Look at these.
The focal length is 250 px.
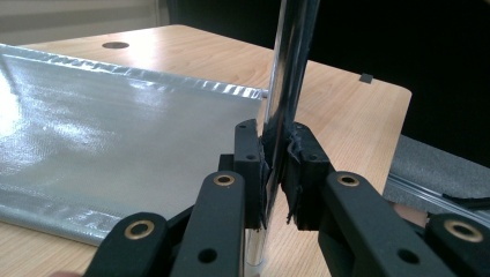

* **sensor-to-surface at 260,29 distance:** 1.27 meters
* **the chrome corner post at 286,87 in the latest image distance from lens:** 0.08 meters
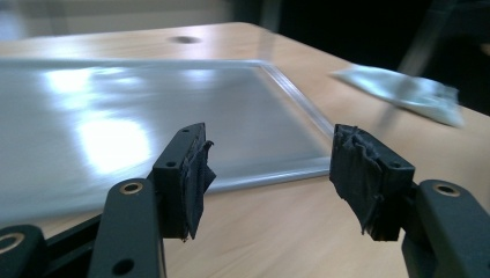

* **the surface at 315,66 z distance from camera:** 0.48 meters
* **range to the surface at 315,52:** 0.56 meters
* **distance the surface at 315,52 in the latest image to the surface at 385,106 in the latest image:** 0.24 meters
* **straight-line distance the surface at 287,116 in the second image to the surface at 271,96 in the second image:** 0.05 meters
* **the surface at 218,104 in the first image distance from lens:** 0.33 meters
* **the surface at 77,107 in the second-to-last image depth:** 0.29 meters
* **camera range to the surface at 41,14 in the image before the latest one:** 1.33 meters
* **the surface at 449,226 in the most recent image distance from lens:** 0.06 meters
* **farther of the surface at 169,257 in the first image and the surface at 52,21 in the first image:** the surface at 52,21 in the first image
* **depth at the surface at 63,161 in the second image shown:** 0.21 meters
